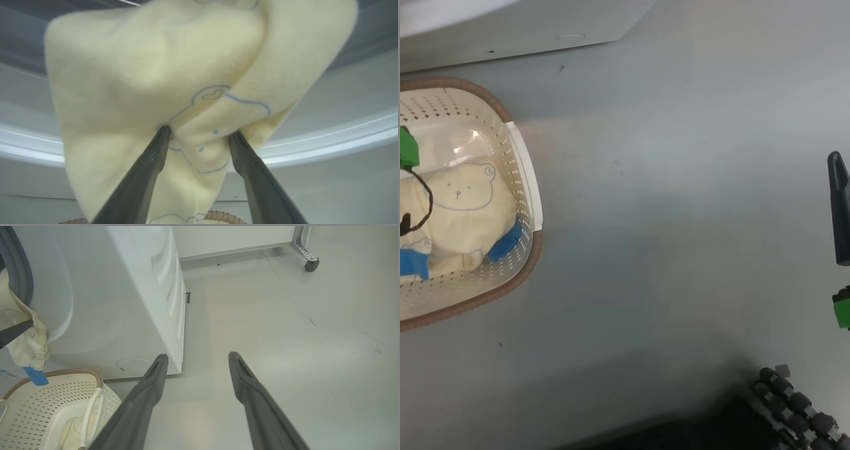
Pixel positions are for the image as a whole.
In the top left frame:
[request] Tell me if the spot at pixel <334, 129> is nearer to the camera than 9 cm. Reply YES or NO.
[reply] NO
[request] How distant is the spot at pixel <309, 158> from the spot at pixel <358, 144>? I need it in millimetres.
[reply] Roughly 36 mm
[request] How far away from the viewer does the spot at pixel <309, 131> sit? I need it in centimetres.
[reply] Roughly 12.2 cm
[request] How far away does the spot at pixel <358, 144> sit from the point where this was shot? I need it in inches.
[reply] Roughly 4.4 in
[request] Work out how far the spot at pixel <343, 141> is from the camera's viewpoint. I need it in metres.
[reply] Roughly 0.116 m
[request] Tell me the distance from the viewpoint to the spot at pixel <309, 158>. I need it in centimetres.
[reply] Roughly 12.6 cm
